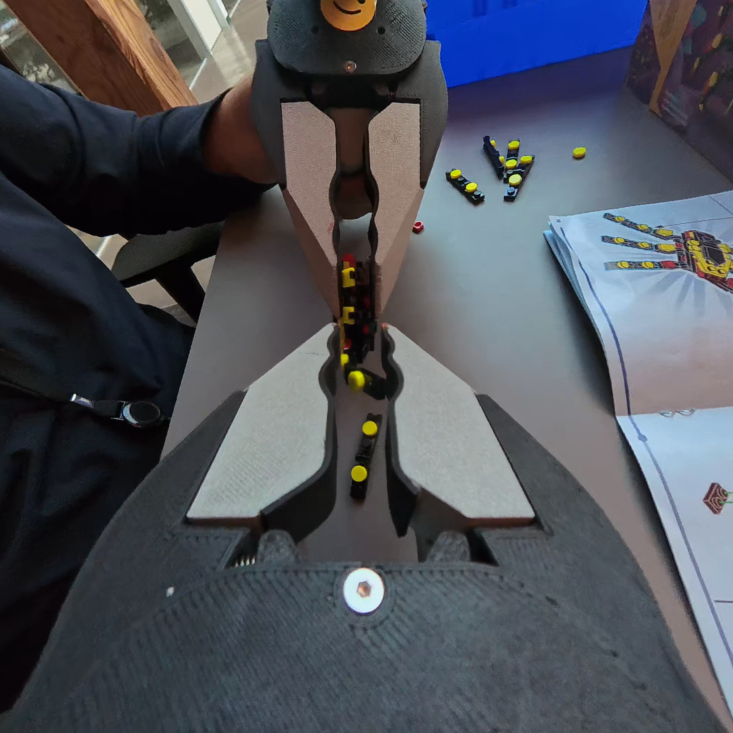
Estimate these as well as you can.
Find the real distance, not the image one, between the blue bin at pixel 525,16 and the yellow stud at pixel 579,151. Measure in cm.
The distance separating the blue bin at pixel 525,16 and the yellow stud at pixel 579,151 is roughly 14.6 centimetres.
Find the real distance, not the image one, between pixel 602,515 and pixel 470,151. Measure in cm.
The distance separating pixel 602,515 and pixel 470,151 is roughly 30.8 centimetres.
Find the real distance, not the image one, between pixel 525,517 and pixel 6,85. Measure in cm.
The distance separating pixel 525,517 and pixel 6,85 is roughly 44.2 centimetres.
